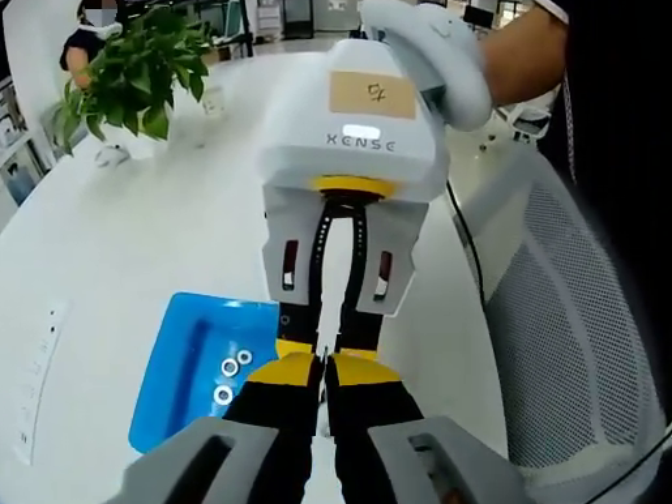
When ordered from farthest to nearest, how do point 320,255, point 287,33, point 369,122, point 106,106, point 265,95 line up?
point 287,33, point 265,95, point 106,106, point 320,255, point 369,122

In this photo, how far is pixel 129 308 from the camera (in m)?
0.278

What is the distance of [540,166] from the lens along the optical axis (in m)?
0.260

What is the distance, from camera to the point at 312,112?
7.1 cm

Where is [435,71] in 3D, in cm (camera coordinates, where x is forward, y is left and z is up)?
(7.4, -3.5, 6.0)

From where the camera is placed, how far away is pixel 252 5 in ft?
12.618

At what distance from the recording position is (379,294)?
5.98 inches

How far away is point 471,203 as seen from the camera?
1.194ft

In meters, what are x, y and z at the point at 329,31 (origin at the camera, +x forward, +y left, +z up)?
(4.500, 0.075, 4.658)

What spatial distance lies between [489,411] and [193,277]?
0.378 m

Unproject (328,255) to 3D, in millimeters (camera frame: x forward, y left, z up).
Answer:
(348, 10, -4)

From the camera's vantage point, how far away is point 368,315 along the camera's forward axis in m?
0.153

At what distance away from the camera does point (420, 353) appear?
0.265 meters

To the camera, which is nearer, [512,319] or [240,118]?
[512,319]

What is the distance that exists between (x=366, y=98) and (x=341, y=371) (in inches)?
3.67

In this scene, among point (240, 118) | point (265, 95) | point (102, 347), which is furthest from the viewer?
point (265, 95)

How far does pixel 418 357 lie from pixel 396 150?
24.5 centimetres

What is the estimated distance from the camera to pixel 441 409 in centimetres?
22.4

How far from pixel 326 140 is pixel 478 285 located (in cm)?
31.9

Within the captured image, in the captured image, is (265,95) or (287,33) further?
(287,33)

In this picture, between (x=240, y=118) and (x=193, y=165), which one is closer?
(x=193, y=165)

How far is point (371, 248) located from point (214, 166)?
1.469ft

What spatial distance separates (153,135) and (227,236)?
11.82 inches
